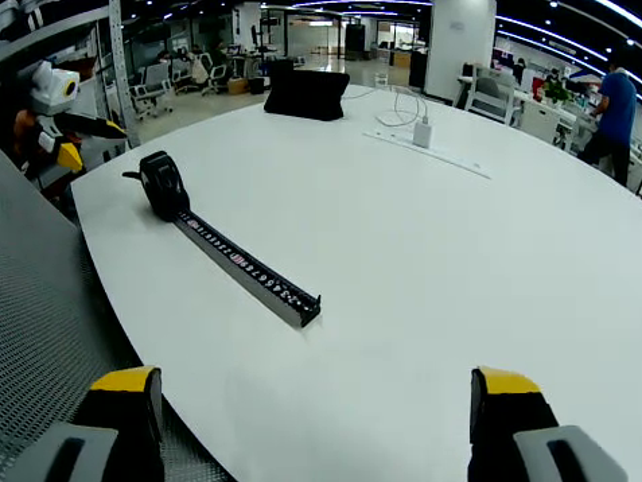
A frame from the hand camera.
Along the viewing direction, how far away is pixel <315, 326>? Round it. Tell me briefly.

In camera coordinates, pixel <315, 326> has a depth of 24 cm.

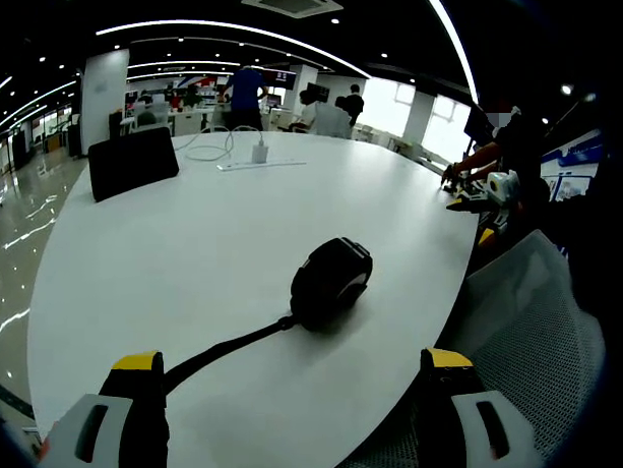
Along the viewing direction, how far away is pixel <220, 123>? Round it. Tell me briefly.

In camera coordinates, pixel <220, 123> has a depth of 290 cm.

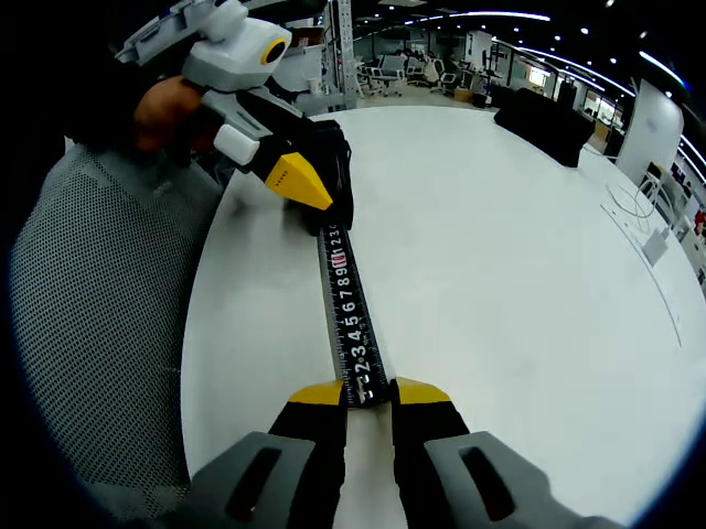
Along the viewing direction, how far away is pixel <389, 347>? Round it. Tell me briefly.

In camera coordinates, pixel <389, 347> has a depth of 14 cm.

